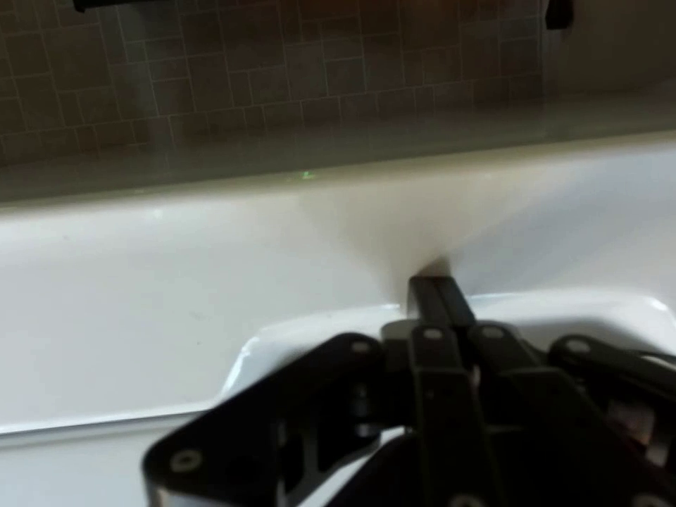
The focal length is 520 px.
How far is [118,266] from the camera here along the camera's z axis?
6.50 inches

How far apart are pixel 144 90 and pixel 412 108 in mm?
547

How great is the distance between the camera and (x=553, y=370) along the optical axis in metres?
0.104

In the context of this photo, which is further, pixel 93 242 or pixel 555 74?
pixel 555 74

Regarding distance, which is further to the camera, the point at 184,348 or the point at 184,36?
the point at 184,36

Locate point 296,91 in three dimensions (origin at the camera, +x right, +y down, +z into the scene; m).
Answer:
(-0.084, -0.331, 1.052)

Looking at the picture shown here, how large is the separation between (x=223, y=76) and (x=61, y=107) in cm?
33.8

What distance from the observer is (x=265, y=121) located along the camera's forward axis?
3.504 feet

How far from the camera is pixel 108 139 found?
107.2 cm

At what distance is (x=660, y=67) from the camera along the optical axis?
629 millimetres

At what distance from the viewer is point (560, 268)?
0.552 feet

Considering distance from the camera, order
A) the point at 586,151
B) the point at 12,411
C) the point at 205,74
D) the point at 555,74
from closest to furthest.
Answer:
the point at 586,151
the point at 12,411
the point at 555,74
the point at 205,74

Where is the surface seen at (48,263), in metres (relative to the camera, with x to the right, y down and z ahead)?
(-0.092, 0.003, 0.164)

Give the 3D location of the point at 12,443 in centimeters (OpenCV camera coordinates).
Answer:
(-11.6, 6.8, 18.4)

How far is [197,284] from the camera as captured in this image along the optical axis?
167 mm

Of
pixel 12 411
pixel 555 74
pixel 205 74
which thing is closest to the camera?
pixel 12 411

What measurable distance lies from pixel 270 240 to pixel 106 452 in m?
0.099

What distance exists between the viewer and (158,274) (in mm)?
166

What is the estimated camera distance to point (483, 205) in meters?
0.162

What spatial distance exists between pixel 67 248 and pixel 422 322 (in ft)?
0.370

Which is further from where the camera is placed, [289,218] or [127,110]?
[127,110]

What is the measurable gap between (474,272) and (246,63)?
97.6 cm
